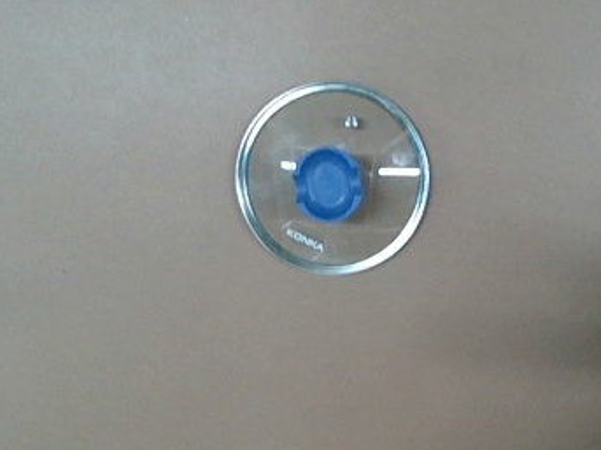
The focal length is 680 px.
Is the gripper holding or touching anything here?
No gripper is visible
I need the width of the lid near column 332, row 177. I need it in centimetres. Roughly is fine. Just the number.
17
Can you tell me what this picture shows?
A round clear glass lid with a shiny metal rim sits on a plain brownish-grey surface, with a blue piece at its center.
